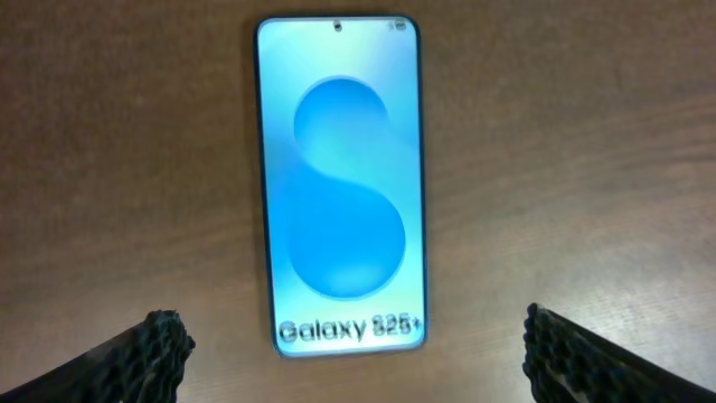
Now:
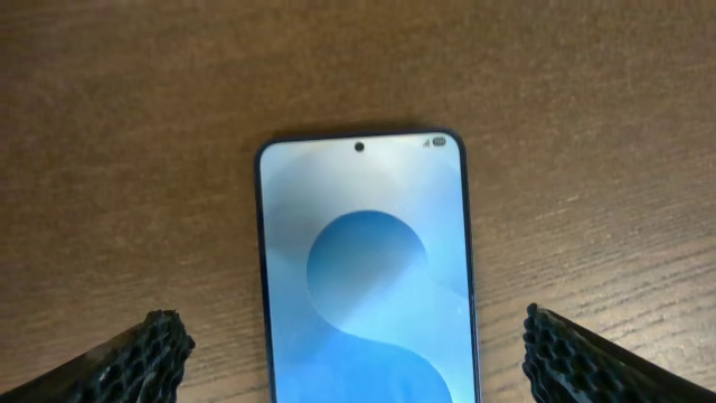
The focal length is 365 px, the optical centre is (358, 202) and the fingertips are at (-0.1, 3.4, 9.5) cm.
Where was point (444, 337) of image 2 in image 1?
[399, 180]
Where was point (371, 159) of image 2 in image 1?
[347, 37]
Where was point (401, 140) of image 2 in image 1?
[370, 22]
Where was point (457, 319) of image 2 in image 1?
[409, 165]
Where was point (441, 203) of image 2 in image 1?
[400, 75]
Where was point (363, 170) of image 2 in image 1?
[340, 45]
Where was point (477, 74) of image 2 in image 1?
out of view
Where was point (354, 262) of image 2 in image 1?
[331, 118]
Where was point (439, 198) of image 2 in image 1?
[399, 71]
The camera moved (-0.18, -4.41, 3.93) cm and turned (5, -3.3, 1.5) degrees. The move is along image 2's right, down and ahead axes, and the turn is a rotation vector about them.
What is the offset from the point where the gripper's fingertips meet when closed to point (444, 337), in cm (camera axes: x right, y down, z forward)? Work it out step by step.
Match in image 1: (399, 180)
Lens distortion: small
Without the rotation = (399, 180) rotated by (-5, 3.3, -1.5) degrees = (420, 210)
Disparity in y = 210 − 337 = -127 px
Pixels from centre = 210 − 202 = 8 px
Depth = (focal length × move down − pixels from centre × move ahead) / disparity = (365 × (-4.41) − 8 × 3.93) / (-127) = (-1609.65 − 31.44) / (-127) = -1641.09 / (-127) = 12.9 cm
Right of the camera = (x − centre x) × depth / focal length = (444 − 358) × 12.9 / 365 = 3.0 cm
Down from the camera = (y − centre y) × depth / focal length = (337 − 202) × 12.9 / 365 = 4.8 cm
Offset = (right, down, depth) − fingertips = (3.0, 4.8, 12.9) − (-0.1, 3.4, 9.5) = (3.1, 1.4, 3.4) cm
Between the fingers? no
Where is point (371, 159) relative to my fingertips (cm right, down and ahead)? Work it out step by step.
Match in image 1: (347, 37)
Lens distortion: small
Without the rotation = (347, 37) rotated by (-5, 3.3, -1.5) degrees = (364, 74)
Disparity in y = 74 − 159 = -85 px
Pixels from centre = 74 − 202 = -128 px
Depth = (focal length × move down − pixels from centre × move ahead) / disparity = (365 × (-4.41) − (-128) × 3.93) / (-85) = (-1609.65 − (-503.04)) / (-85) = -1106.61 / (-85) = 13.0 cm
Right of the camera = (x − centre x) × depth / focal length = (371 − 358) × 13.0 / 365 = 0.5 cm
Down from the camera = (y − centre y) × depth / focal length = (159 − 202) × 13.0 / 365 = -1.5 cm
Offset = (right, down, depth) − fingertips = (0.5, -1.5, 13.0) − (-0.1, 3.4, 9.5) = (0.6, -4.9, 3.5) cm
Between the fingers? no
